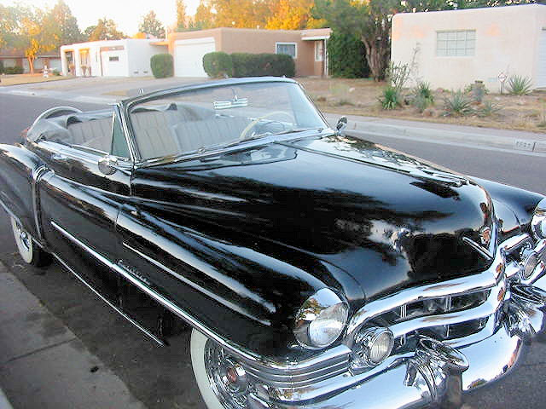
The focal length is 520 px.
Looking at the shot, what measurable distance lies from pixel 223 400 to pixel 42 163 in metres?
2.57

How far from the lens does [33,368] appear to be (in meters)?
3.07

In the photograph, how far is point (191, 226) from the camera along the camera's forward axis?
104 inches

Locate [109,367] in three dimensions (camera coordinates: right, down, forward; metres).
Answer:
(-0.95, 0.95, 3.05)

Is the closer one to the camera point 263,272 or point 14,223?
point 263,272

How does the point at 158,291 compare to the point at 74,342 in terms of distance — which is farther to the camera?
the point at 74,342

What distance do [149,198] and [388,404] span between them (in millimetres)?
1711

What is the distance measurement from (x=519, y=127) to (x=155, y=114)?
10282mm

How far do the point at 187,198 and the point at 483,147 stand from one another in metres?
8.49

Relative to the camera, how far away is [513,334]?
238 cm

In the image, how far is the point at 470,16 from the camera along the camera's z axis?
19.1 meters

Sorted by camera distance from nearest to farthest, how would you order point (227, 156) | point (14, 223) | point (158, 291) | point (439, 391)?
1. point (439, 391)
2. point (158, 291)
3. point (227, 156)
4. point (14, 223)

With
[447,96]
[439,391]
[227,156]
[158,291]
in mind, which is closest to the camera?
[439,391]

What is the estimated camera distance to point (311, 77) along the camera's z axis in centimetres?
3231

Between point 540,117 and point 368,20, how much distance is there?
13.0m

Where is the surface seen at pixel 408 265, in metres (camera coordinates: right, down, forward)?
(0.59, 0.27, 2.30)

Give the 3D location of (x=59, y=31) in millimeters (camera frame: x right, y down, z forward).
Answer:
(-23793, -19234, 58219)

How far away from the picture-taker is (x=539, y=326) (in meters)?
2.53

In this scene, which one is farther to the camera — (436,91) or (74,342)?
(436,91)

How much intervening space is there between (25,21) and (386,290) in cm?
6080

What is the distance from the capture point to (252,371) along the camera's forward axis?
199 centimetres

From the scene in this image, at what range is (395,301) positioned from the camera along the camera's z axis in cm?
211

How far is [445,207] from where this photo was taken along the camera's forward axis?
2.48 m
